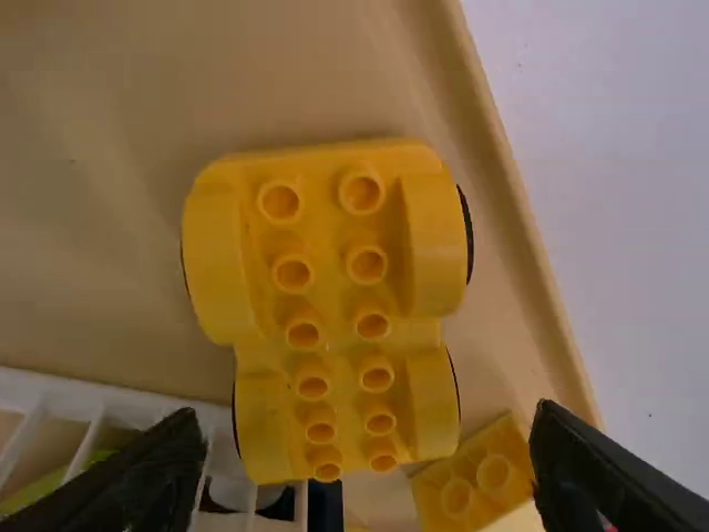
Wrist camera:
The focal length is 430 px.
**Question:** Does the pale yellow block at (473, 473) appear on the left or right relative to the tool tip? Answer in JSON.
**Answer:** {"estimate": "right"}

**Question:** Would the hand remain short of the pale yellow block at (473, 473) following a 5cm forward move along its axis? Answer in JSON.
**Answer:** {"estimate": false}

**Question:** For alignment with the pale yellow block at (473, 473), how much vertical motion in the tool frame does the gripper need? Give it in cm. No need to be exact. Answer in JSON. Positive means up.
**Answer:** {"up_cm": -5}

